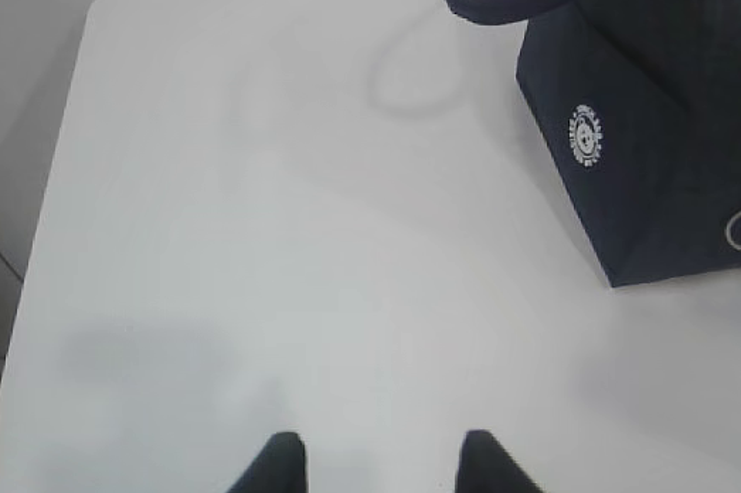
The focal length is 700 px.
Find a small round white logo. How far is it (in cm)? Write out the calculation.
Position in the image: (585, 132)
Edges: (585, 105), (585, 166)
Size in pixels = 166 − 105 = 61 px
Real size ≈ 3.2 cm
Depth = focal length × real size / size in pixels = 700 × 3.2 / 61 = 36.7 cm
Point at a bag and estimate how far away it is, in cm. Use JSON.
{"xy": [670, 89], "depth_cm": 29.9}
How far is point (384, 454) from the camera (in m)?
0.35
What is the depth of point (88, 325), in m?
0.42
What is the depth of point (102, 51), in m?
0.58
